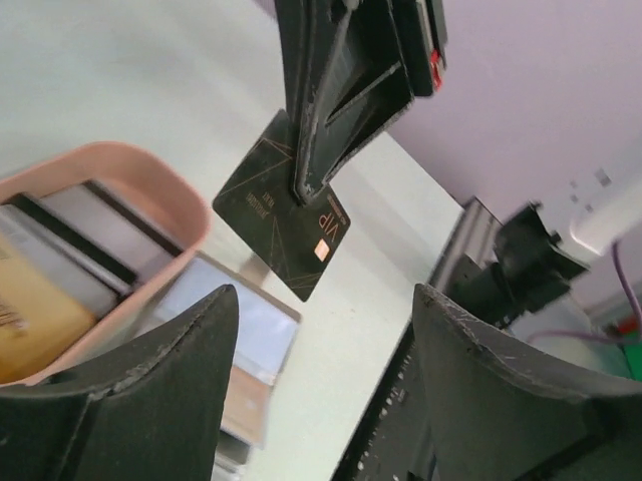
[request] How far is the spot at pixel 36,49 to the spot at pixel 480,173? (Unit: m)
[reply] 0.651
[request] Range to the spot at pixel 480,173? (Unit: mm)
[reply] 753
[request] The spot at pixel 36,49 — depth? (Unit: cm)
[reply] 37.8
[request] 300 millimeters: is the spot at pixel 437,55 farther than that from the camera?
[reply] Nope.
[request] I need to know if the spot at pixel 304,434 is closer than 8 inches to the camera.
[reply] Nope.
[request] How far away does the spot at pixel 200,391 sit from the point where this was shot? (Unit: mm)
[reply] 104
